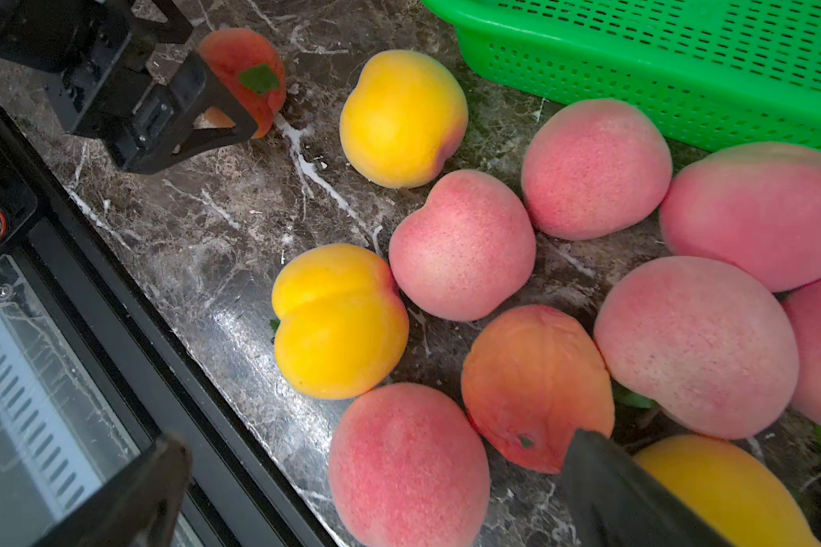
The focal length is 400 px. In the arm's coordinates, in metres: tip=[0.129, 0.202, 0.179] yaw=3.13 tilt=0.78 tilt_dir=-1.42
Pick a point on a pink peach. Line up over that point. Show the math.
Pink peach: pixel (406, 480)
Going straight down, the gripper lands at: (415, 406)
Error right in the image ≈ -0.004 m
Error up in the image ≈ -0.028 m
Image right, in the arm's axes = (cos(yaw), sin(yaw)) = (cos(3.13), sin(3.13)) = (-1.000, 0.012)
Image up, in the arm's axes = (-sin(yaw), cos(yaw)) = (-0.012, -1.000)
Move = error right × image right + error up × image up = -0.004 × (-1.000, 0.012) + (-0.028) × (-0.012, -1.000) = (0.004, 0.028) m
Target = tip + move = (0.129, 0.202) + (0.004, 0.028) = (0.133, 0.230) m
Distance to move = √(0.004² + 0.028²) = 0.028 m
Lined up already (within 0.02 m)? 0.028 ≥ 0.02, so no
